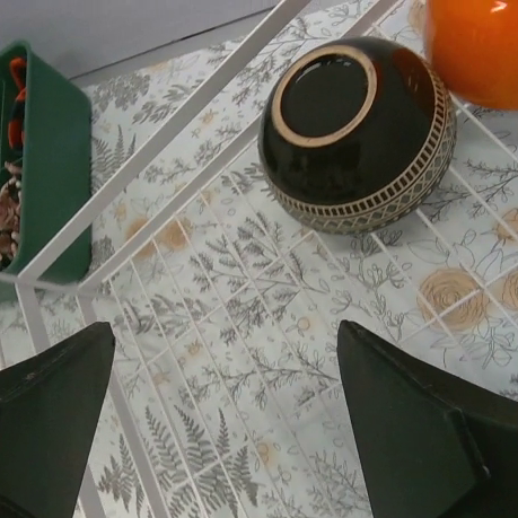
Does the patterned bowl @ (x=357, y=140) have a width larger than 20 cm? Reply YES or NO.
NO
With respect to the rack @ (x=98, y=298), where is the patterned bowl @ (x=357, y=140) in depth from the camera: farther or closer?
Closer
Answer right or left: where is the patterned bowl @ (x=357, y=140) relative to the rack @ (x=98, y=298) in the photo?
Right
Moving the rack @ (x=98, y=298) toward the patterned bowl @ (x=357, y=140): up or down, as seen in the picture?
Up
